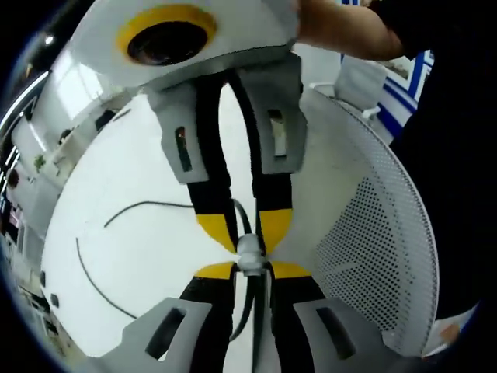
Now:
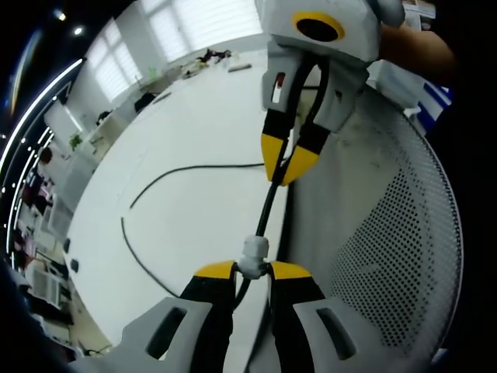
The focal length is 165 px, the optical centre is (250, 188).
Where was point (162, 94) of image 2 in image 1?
[122, 111]
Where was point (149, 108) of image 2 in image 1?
[109, 126]
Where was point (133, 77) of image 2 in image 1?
[95, 92]
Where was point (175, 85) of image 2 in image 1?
[135, 101]
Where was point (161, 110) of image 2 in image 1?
[122, 130]
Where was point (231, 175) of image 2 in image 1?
hidden
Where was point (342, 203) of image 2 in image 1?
[310, 208]
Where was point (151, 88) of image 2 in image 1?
[111, 104]
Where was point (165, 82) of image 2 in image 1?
[125, 98]
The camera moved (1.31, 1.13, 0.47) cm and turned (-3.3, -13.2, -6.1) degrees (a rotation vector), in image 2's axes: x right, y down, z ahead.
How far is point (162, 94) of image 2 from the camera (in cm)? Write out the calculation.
In image 1: (122, 111)
Lens distortion: too large to triangulate
Depth ≈ 112.3 cm
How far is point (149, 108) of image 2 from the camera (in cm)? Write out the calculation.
In image 1: (109, 126)
Lens distortion: too large to triangulate
Depth ≈ 99.5 cm
